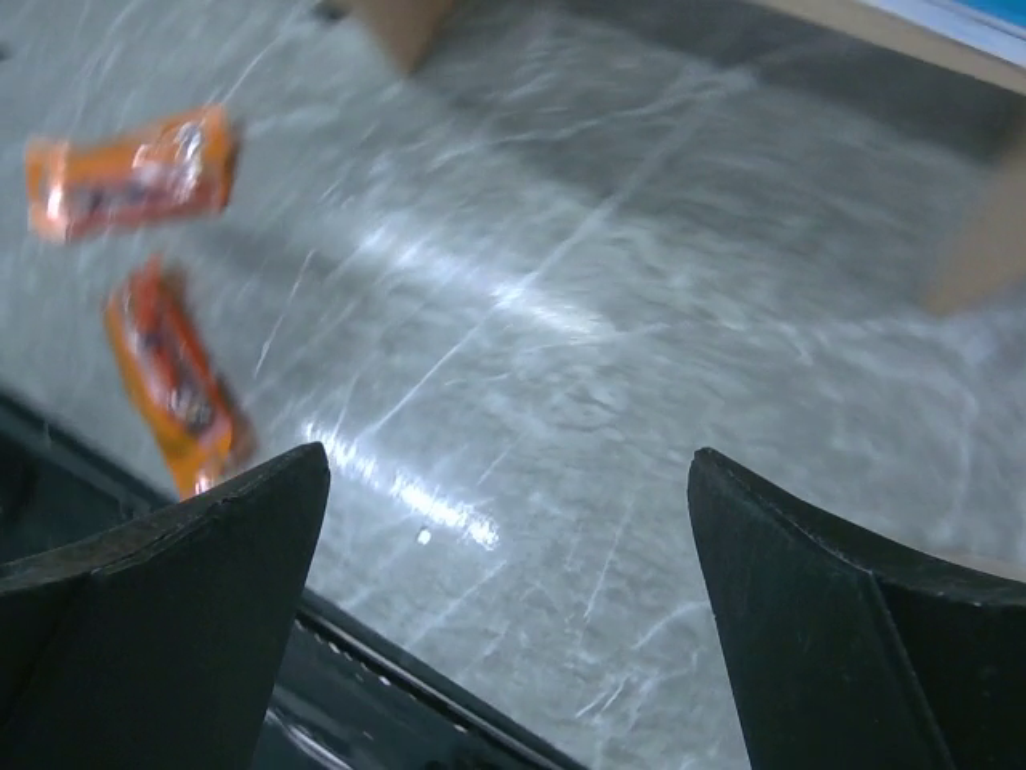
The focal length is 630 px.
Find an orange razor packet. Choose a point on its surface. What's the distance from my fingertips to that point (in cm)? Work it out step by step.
Where the fingertips would meet: pixel (502, 460), depth ≈ 14.9 cm
Orange razor packet: pixel (169, 169), depth ≈ 47.9 cm
Ahead = object depth - fingertip depth = 47.9 - 14.9 = 33.0 cm
Right of the fingertips ≈ -26.8 cm
Down from the fingertips ≈ -18.1 cm
Distance = √(ahead² + right² + down²) = √(33.0² + (-26.8)² + (-18.1)²) = 46.2 cm
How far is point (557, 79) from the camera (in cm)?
42.9
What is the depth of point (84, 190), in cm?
50.0
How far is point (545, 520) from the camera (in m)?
0.400
